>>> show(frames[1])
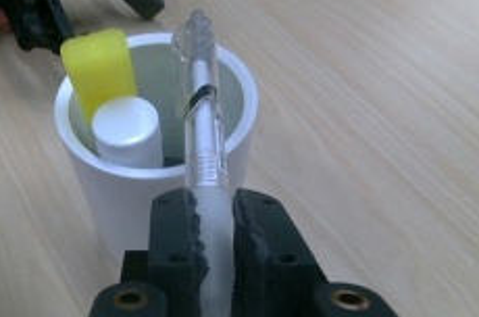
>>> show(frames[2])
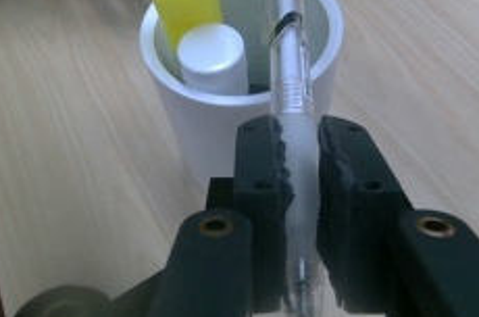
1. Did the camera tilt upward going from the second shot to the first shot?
yes
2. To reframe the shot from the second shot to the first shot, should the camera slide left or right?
right
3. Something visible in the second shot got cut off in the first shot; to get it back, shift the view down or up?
down
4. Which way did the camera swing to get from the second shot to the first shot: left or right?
right
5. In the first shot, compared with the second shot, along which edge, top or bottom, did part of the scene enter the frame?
top
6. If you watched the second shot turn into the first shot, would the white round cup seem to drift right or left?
left
